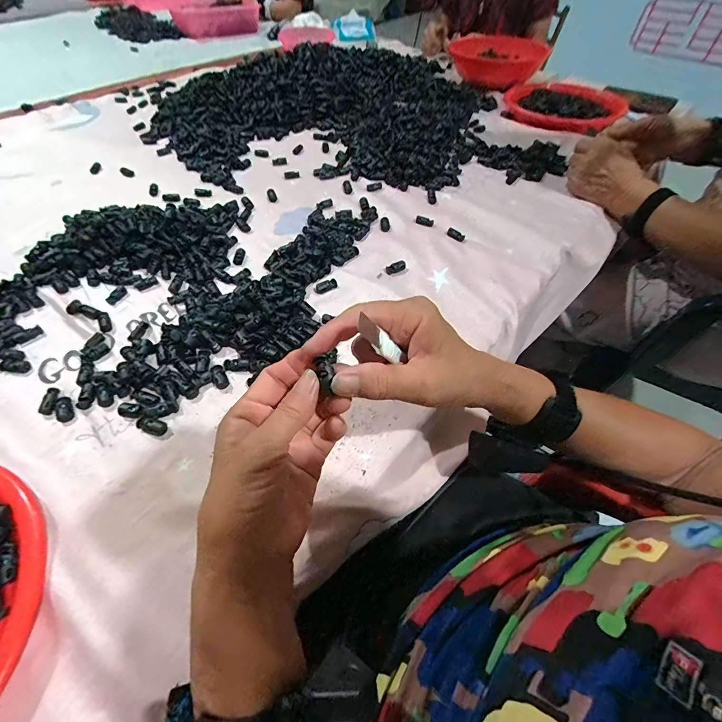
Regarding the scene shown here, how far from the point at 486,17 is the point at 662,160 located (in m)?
0.77

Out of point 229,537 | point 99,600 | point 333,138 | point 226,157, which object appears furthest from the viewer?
point 333,138

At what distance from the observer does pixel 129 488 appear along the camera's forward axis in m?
0.31

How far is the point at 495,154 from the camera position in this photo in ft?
2.12

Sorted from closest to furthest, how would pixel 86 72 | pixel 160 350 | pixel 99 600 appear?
pixel 99 600, pixel 160 350, pixel 86 72

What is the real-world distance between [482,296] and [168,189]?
1.780 feet

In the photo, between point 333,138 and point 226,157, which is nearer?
point 226,157

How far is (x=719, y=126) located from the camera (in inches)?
22.16

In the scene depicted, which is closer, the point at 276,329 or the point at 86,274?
the point at 276,329

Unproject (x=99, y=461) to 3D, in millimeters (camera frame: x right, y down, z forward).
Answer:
(-238, 91, 324)

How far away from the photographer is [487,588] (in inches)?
9.63

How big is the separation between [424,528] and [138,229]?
520 mm

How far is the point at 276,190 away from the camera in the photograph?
59.6cm

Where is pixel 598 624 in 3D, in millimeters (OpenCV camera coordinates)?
(119, 132, 179)

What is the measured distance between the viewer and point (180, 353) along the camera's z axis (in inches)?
15.16

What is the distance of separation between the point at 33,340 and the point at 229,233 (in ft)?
0.88

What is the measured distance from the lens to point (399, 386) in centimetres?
22.6

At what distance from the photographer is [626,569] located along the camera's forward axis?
200mm

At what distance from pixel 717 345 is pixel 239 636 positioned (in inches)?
26.66

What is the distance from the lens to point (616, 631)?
17.3cm

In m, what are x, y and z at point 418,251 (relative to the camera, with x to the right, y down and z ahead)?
(0.081, -0.155, 0.502)

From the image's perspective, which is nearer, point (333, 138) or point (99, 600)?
point (99, 600)

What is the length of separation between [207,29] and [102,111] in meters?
0.59
